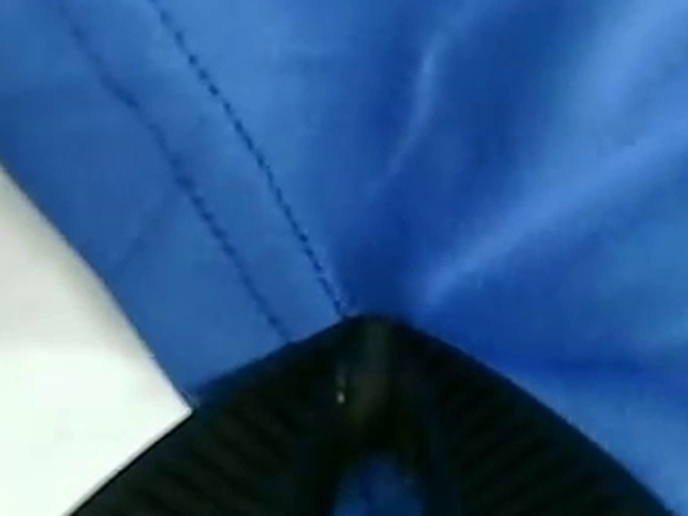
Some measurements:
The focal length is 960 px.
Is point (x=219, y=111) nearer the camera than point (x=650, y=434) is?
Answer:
yep
